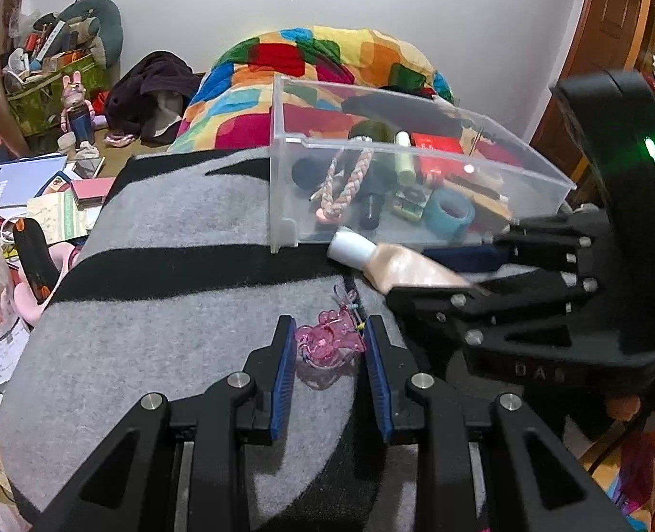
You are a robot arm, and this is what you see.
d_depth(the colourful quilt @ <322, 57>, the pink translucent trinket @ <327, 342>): 57 centimeters.
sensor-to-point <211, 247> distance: 17 centimeters.
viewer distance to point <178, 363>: 12 centimeters.
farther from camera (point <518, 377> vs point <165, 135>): Point <165, 135>.
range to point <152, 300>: 14 centimeters.
